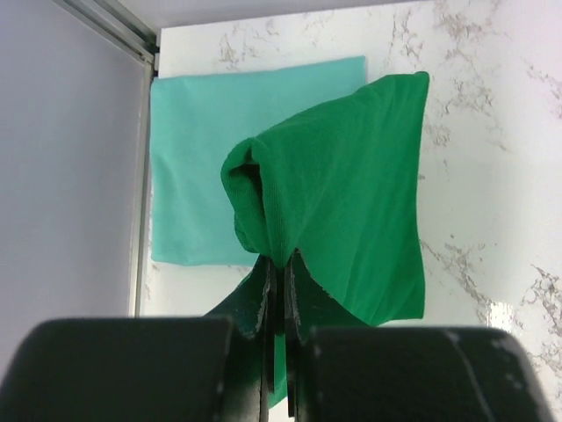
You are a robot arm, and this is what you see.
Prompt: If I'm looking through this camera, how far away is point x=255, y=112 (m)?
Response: 0.341

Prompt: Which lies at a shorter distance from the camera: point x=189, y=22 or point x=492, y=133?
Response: point x=492, y=133

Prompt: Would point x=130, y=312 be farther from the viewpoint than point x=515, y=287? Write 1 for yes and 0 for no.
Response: 1

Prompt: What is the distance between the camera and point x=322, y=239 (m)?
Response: 0.186

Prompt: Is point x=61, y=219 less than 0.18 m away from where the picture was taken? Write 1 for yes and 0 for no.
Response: 0

